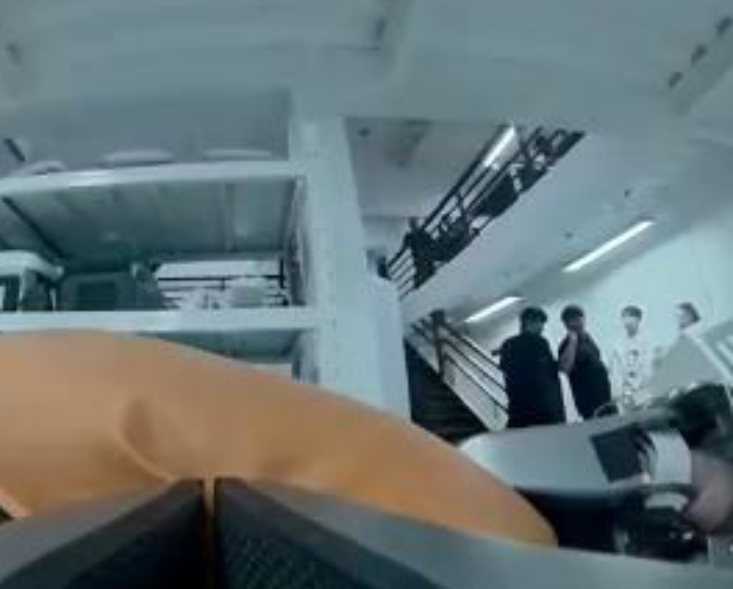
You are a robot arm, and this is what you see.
<question>Is the spot at (584,176) farther from the camera than the spot at (209,87), or is it the other way around?</question>
<answer>The spot at (584,176) is further away.</answer>
<question>Please report the distance between the lens and the spot at (181,115). Use meters.</question>
<answer>Estimated at 1.80 meters.</answer>
<question>How much more remote from the camera is the spot at (262,118) than the spot at (176,201)? Use meters.</question>
<answer>It's 0.81 meters deeper.</answer>
<question>What's the range from the camera to the spot at (492,259)? Use meters.</question>
<answer>I'd say 4.78 meters.</answer>
<question>Please report the distance between the lens and the spot at (381,62). Use meters.</question>
<answer>About 1.95 meters.</answer>
<question>Could you tell me how far apart the spot at (584,176) and the spot at (381,62) really are? Use meters.</question>
<answer>Just about 2.27 meters.</answer>
<question>what's the real distance the spot at (492,259) to the spot at (181,115)
Use meters.</question>
<answer>Roughly 3.76 meters.</answer>
